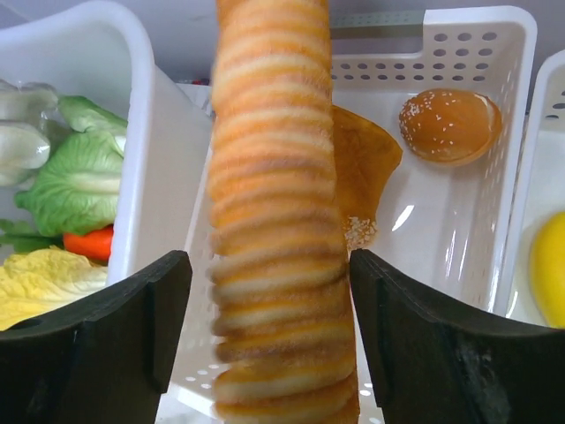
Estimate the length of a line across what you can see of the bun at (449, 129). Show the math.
Real size ≈ 5.1 cm
Endpoints: (447, 163), (452, 89)
Size in pixels = sqrt((452 - 447)^2 + (163 - 89)^2) = 74 px
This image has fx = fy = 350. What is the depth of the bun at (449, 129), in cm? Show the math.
Depth = focal length * real size / size in pixels = 350 * 5.1 / 74 = 24.1 cm
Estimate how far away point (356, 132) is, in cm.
21.4
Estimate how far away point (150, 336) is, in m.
0.10
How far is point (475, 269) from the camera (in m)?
0.23
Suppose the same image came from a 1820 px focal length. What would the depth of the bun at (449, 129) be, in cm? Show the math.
Depth = focal length * real size / size in pixels = 1820 * 5.1 / 74 = 125.4 cm
